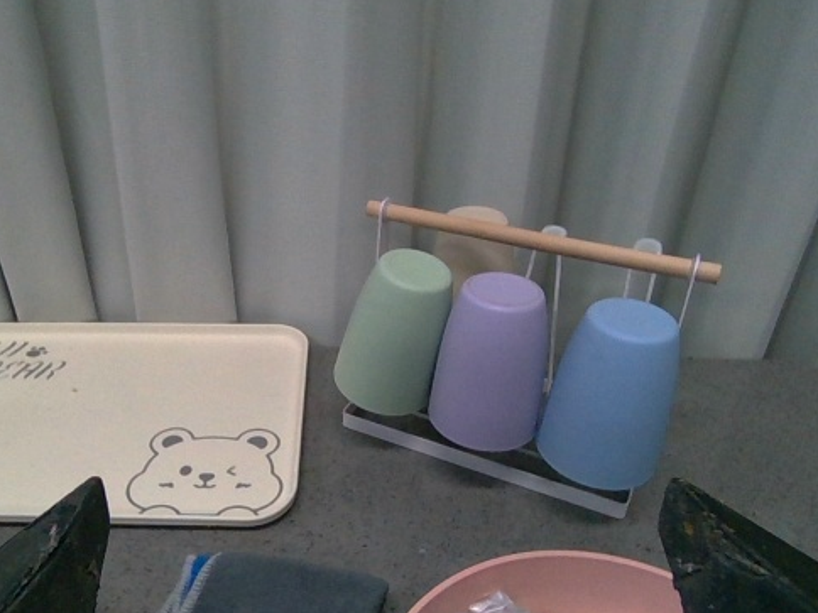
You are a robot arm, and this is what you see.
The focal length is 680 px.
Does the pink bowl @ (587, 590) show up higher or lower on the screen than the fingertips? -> lower
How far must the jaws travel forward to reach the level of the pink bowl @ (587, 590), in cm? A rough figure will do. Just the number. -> 15
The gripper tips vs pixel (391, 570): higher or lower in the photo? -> higher
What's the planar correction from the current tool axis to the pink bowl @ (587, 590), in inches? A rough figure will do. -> 5 right, then 8 down
